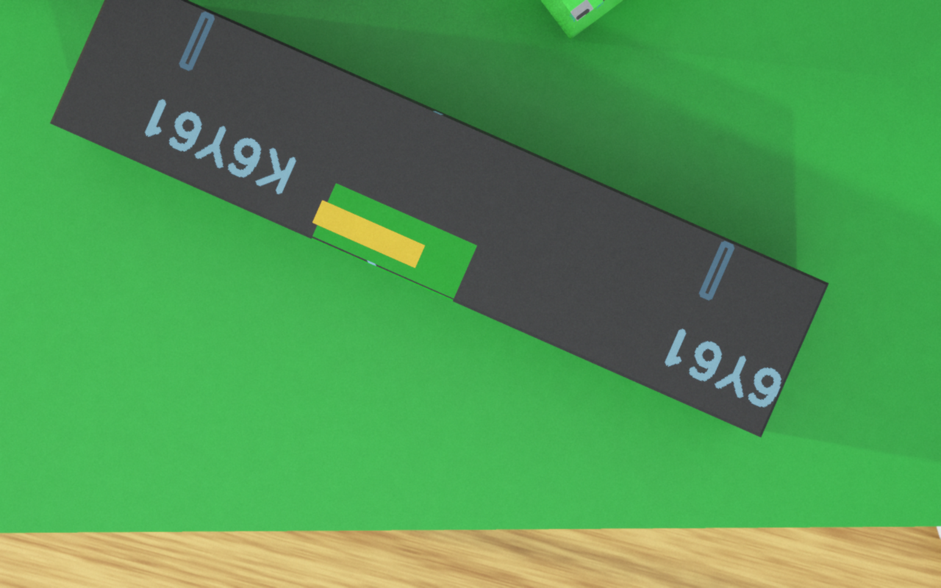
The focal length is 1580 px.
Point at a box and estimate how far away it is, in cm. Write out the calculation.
Location: (442, 205)
Edge pixels: (84, 46), (795, 360)
Apparent span = √((795 - 84)² + (360 - 46)²) = 777 px
True span ≈ 20.2 cm
Depth = focal length · true span / apparent span = 1580 · 20.2 / 777 = 41.1 cm
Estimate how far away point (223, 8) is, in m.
0.451
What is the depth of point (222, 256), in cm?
45.1
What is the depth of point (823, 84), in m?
0.451
